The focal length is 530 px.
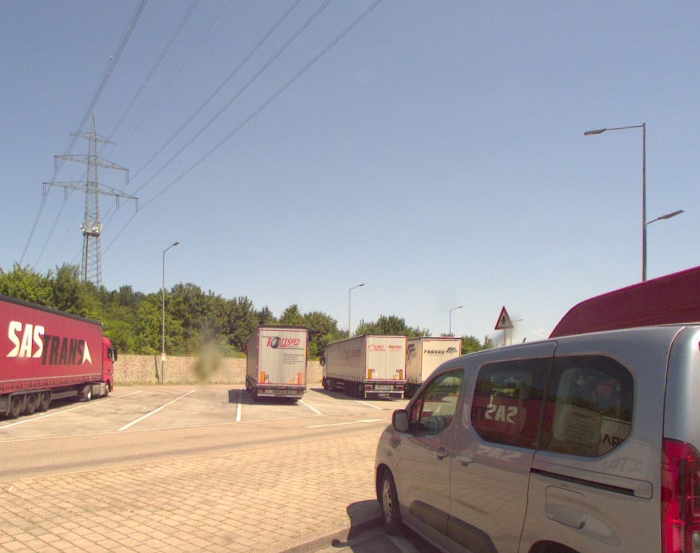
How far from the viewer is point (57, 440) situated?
11545 mm

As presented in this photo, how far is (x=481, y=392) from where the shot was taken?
3735 millimetres

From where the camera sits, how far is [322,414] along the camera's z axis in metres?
22.0

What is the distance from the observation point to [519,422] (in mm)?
3266

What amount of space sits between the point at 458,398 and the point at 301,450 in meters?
6.45

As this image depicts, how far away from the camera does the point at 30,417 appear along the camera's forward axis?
16056 mm

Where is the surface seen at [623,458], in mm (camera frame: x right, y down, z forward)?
(1113, 765, 2423)

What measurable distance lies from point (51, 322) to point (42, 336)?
3.56 ft

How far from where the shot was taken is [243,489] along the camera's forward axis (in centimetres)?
620

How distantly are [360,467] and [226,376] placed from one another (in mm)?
46327

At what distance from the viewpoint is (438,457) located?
158 inches

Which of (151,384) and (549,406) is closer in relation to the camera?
(549,406)

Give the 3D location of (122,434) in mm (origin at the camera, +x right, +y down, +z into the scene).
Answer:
(-6176, 4115, 13012)

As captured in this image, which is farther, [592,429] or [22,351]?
[22,351]

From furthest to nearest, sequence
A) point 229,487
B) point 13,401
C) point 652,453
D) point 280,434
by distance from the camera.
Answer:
point 13,401 > point 280,434 > point 229,487 > point 652,453

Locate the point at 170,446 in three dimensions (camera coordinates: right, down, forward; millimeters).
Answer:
(-3846, 3541, 10488)

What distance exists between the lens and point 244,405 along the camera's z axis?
24.6 m

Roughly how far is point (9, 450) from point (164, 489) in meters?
6.05

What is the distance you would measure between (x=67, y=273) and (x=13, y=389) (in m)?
30.2

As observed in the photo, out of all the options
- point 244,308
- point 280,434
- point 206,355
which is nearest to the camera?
point 280,434

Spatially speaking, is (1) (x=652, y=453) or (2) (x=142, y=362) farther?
(2) (x=142, y=362)

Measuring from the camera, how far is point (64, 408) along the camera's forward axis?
65.5 ft

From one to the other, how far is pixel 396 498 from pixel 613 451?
3010 millimetres
